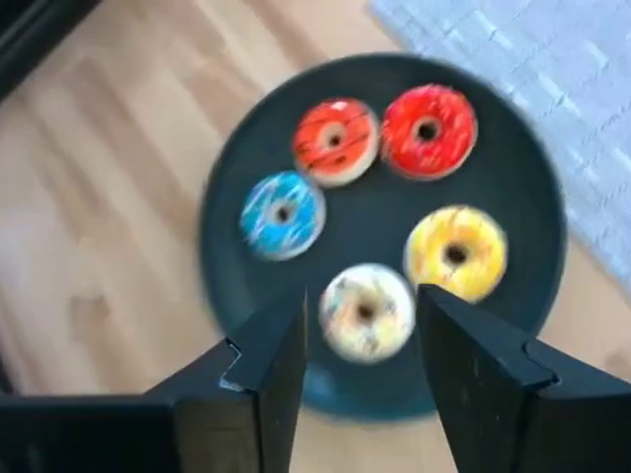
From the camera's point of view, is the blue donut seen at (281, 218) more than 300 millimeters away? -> No
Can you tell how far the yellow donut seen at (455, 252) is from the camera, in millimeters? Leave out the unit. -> 218
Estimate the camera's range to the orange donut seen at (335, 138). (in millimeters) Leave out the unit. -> 243
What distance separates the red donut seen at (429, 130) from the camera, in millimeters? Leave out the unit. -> 229
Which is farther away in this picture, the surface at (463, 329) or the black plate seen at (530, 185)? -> black plate seen at (530, 185)
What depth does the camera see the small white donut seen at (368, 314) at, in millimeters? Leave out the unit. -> 226
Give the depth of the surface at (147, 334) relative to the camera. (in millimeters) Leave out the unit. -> 288
